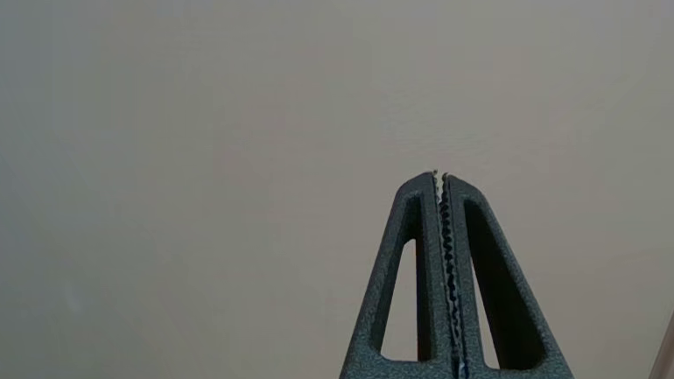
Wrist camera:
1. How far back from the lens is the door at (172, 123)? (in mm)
Approximately 550 millimetres.
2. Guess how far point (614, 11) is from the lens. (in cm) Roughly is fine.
Roughly 46 centimetres.
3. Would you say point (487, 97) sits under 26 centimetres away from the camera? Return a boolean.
False
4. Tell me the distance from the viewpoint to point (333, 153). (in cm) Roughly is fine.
I'd say 54 centimetres.
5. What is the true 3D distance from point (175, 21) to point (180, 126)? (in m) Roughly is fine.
Best guess: 0.09 metres.
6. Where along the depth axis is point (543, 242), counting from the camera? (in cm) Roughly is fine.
Close to 54 centimetres.
